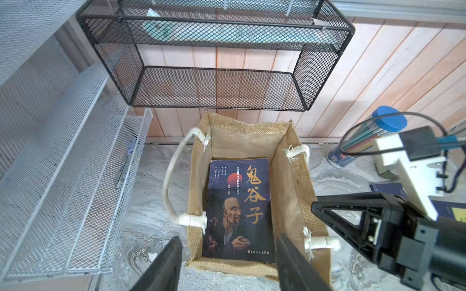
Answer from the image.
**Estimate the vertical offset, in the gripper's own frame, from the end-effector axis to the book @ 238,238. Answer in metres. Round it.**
The up/down offset of the book @ 238,238 from the tool axis, in the tool frame, is 0.21 m down.

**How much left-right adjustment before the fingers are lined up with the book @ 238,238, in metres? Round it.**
0.02 m to the right to line up with the book @ 238,238.

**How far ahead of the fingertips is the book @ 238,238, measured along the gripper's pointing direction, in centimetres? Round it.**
15 cm more.

